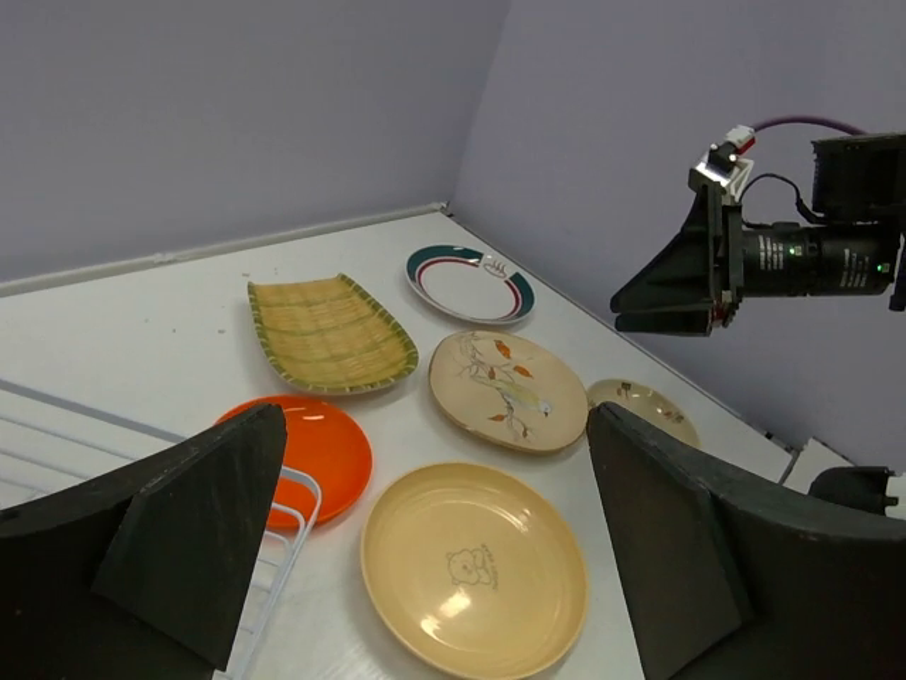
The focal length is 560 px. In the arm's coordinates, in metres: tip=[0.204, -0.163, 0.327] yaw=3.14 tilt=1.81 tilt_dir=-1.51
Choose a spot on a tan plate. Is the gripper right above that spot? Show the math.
Tan plate: pixel (473, 567)
Spot straight below the gripper: below the picture
Offset right in the picture: about 0.108 m
Offset up in the picture: about 0.157 m
Picture right, in the arm's axes = (cos(yaw), sin(yaw)) = (cos(3.14), sin(3.14)) = (-1.000, 0.002)
Picture up, in the arm's axes = (-sin(yaw), cos(yaw)) = (-0.002, -1.000)
Move = offset right * picture right + offset up * picture up = 0.108 * (-1.000, 0.002) + 0.157 * (-0.002, -1.000) = (-0.108, -0.157) m
Goal = tip + move = (0.204, -0.163) + (-0.108, -0.157) = (0.096, -0.320) m
Length of the move = sqrt((-0.108)^2 + (-0.157)^2) = 0.191 m
Lined up (within 0.02 m)? 0.191 >= 0.02, so no
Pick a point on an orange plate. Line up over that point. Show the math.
Orange plate: pixel (329, 449)
Spot straight below the gripper: below the picture
Offset right in the picture: about -0.035 m
Offset up in the picture: about 0.255 m
Picture right, in the arm's axes = (cos(yaw), sin(yaw)) = (cos(3.14), sin(3.14)) = (-1.000, 0.002)
Picture up, in the arm's axes = (-sin(yaw), cos(yaw)) = (-0.002, -1.000)
Move = offset right * picture right + offset up * picture up = -0.035 * (-1.000, 0.002) + 0.255 * (-0.002, -1.000) = (0.034, -0.255) m
Goal = tip + move = (0.204, -0.163) + (0.034, -0.255) = (0.238, -0.418) m
Length of the move = sqrt(0.034^2 + (-0.255)^2) = 0.257 m
Lined up to begin with (within 0.02 m)? 0.257 >= 0.02, so no
